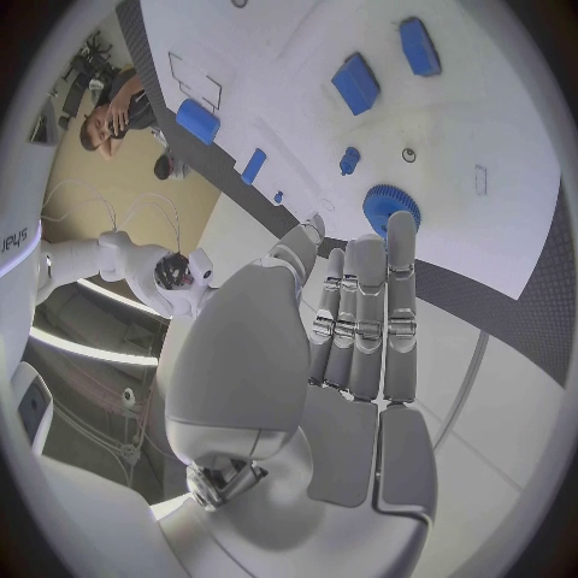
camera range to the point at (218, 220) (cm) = 200.9
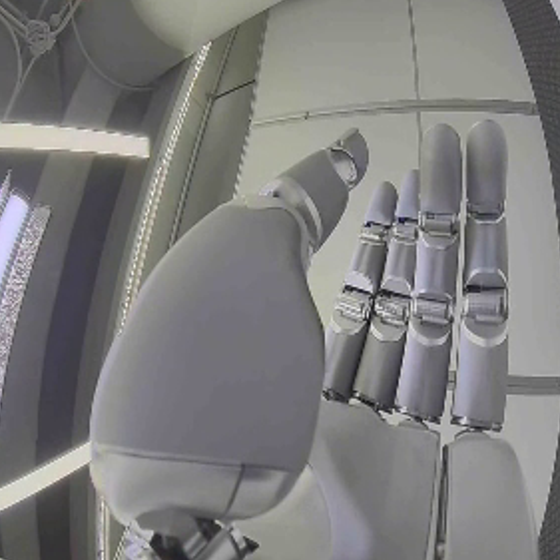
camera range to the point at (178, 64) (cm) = 153.0
